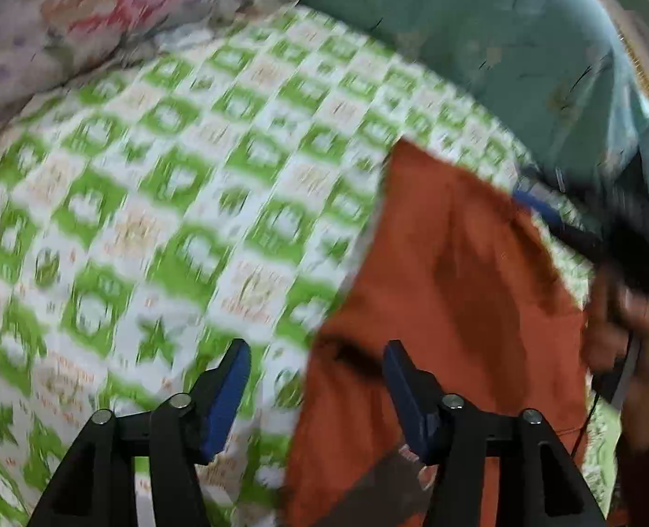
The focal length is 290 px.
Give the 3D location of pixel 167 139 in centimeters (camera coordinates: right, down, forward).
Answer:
(-10.7, -8.7, 16.4)

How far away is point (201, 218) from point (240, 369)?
0.314ft

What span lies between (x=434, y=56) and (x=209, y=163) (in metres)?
0.319

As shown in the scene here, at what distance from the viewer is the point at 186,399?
0.072m

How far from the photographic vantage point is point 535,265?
299 millimetres

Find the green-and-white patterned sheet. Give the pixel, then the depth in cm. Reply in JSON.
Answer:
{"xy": [145, 200], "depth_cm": 14.3}

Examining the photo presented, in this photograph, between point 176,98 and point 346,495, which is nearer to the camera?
point 346,495

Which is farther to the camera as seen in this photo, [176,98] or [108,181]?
[176,98]

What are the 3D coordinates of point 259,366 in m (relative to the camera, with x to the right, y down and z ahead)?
(-0.034, 0.054, 0.141)

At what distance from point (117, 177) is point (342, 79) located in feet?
0.743

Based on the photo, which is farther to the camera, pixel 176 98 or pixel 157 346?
pixel 176 98

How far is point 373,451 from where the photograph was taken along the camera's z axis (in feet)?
0.450

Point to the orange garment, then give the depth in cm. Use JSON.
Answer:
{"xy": [453, 293], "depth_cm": 21.8}

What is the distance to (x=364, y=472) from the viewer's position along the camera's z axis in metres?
0.130

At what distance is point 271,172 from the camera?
0.628 feet

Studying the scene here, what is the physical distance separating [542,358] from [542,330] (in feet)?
0.129

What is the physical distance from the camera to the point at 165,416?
6.4 centimetres

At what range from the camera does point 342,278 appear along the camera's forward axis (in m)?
0.185

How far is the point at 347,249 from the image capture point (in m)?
0.196
